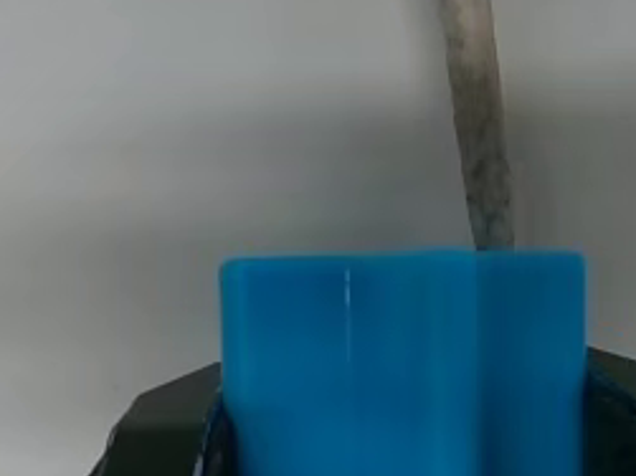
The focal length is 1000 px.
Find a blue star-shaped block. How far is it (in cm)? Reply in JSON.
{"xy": [404, 449], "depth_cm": 7.8}
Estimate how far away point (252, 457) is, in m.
0.083
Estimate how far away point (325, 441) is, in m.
0.082
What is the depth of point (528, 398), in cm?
8.3
